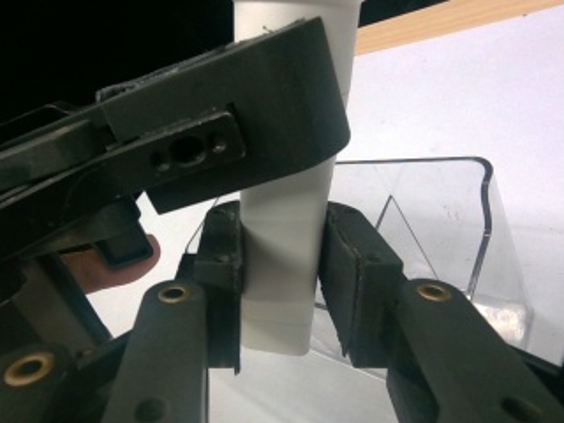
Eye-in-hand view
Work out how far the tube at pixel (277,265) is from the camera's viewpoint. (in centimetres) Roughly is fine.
Approx. 9cm.
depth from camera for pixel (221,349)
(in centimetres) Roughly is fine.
Approx. 8cm.
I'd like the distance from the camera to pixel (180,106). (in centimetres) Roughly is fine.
Approx. 6cm.
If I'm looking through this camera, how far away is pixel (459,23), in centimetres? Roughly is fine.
Approx. 40cm.
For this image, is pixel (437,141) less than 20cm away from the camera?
No.
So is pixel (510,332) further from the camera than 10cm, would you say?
Yes.
